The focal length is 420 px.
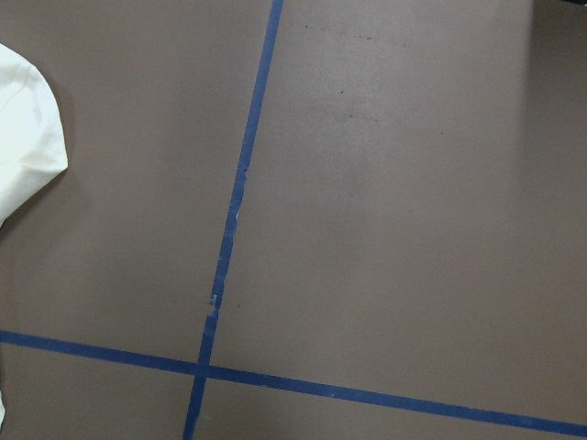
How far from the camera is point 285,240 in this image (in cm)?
37.3

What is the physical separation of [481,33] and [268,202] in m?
0.26

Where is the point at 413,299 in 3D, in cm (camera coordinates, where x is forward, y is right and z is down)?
(37.2, 10.4, 7.1)

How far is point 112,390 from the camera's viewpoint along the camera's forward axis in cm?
34.9

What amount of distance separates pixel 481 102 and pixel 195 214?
0.28m

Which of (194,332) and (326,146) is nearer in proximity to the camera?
(194,332)

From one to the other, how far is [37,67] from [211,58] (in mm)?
158

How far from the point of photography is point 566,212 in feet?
1.27

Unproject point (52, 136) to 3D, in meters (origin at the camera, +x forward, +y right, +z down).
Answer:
(0.371, -0.212, -0.072)

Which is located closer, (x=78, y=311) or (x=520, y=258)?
(x=78, y=311)

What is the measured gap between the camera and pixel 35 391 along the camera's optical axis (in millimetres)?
346

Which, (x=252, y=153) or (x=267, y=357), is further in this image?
(x=252, y=153)

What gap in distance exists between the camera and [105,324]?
35.6cm

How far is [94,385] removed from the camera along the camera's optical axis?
34.9 cm

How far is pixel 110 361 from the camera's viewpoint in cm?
35.3

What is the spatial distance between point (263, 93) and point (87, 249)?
8.18 inches

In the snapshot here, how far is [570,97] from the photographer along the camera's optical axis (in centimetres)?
40.3

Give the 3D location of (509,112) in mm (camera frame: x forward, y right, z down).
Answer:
(398, 202, -100)

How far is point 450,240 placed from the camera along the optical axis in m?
0.38

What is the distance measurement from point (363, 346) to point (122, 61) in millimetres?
335

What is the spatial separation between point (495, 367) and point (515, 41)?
0.30 metres
